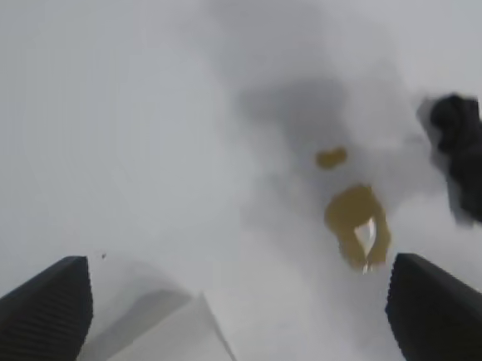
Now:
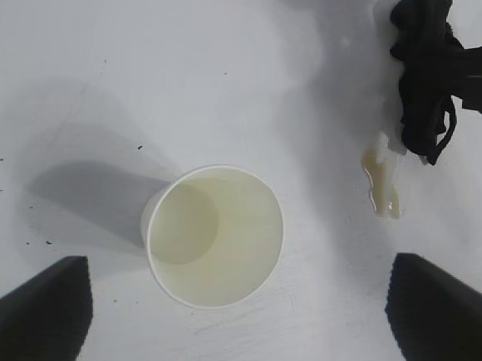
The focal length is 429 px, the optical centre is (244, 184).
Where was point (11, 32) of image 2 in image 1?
out of view
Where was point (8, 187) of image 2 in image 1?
out of view
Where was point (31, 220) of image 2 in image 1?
hidden
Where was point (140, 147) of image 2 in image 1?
[101, 259]
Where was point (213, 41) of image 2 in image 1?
[158, 144]
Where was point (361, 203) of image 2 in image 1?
[335, 264]
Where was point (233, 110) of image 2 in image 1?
[187, 203]
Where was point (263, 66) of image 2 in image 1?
[210, 156]
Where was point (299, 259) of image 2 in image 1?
[279, 333]
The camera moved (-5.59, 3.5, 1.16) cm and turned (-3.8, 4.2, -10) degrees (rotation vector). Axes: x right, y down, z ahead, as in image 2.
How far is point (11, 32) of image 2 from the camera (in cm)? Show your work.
Same point in image 1: out of view, so can't triangulate
Depth by eye ≈ 24.0 cm
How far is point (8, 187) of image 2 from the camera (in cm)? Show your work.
Same point in image 1: out of view, so can't triangulate
Depth by eye ≈ 23.9 cm
